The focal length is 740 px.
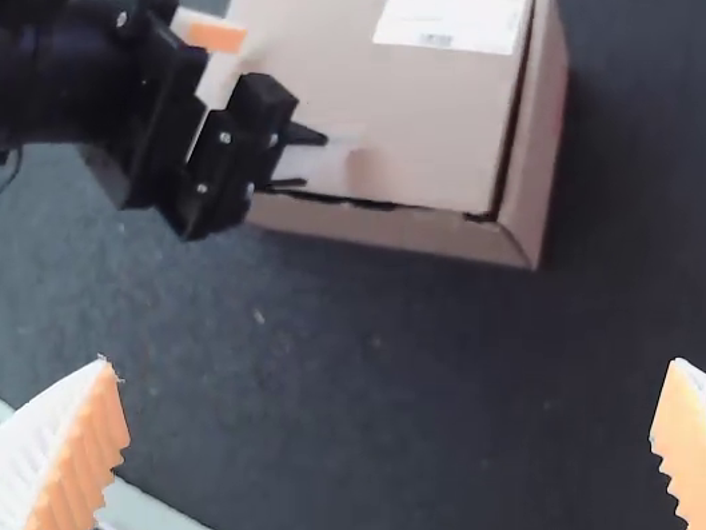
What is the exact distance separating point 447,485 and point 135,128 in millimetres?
239

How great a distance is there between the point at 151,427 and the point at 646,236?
317 mm

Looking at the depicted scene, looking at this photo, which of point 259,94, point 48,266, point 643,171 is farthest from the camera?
point 48,266

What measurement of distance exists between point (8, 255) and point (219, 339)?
0.23m

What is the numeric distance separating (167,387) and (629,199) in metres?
0.30

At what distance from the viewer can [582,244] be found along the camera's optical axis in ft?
1.23

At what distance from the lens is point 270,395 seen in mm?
418

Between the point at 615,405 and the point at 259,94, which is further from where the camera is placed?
the point at 615,405

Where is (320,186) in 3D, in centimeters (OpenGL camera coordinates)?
(-1.5, 3.6, -33.5)

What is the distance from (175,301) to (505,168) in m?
0.24

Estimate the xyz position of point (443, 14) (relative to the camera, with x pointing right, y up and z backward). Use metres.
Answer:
(0.043, 0.121, -0.334)

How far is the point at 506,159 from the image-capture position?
31.9cm

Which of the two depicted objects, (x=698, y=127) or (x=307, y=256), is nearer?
(x=698, y=127)

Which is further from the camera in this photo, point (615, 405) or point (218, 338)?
point (218, 338)

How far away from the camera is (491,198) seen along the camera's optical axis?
12.09 inches

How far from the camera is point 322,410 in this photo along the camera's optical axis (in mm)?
404

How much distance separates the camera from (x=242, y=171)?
27.1 centimetres

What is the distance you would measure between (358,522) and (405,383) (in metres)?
0.08

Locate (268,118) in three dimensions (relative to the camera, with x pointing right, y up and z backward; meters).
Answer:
(-0.031, 0.054, -0.265)

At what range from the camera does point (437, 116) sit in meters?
0.32

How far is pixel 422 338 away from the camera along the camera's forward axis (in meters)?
0.39

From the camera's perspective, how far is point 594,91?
0.39 metres

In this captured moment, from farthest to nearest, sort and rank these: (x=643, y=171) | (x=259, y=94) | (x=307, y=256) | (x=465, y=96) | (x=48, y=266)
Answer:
(x=48, y=266) → (x=307, y=256) → (x=643, y=171) → (x=465, y=96) → (x=259, y=94)
